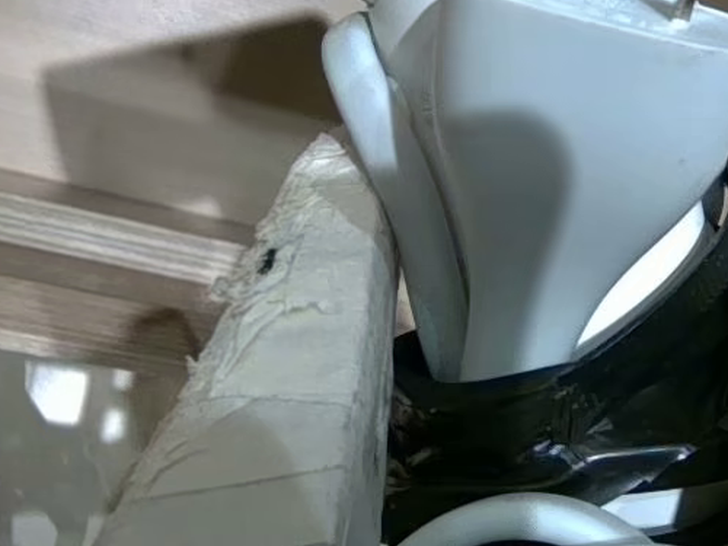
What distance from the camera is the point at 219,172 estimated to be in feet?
1.47

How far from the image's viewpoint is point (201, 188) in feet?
1.47

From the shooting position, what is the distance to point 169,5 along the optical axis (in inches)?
17.05

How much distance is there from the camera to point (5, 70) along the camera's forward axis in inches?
16.71

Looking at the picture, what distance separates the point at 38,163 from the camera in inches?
17.04

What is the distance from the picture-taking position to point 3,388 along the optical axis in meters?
0.63

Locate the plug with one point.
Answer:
[577,109]

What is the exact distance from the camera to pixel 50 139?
432 millimetres

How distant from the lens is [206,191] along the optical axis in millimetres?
447
